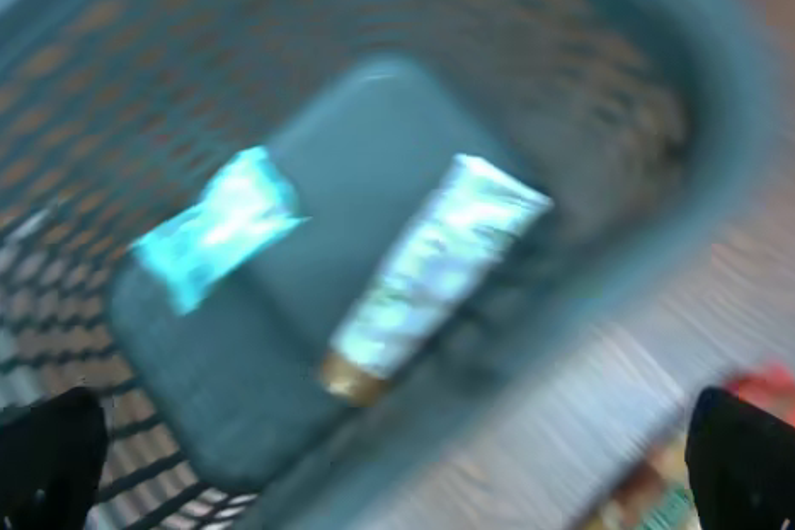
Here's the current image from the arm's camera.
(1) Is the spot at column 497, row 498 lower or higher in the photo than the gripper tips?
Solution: lower
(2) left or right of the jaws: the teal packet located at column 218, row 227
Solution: left
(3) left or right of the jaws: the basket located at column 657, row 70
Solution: right
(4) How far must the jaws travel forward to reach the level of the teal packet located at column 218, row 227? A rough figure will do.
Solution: 34 cm
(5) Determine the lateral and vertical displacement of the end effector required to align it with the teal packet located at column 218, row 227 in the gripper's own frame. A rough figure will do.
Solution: left by 14 cm and down by 13 cm
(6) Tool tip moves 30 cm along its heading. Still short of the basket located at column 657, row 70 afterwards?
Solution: no
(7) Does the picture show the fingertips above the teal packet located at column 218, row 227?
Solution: no
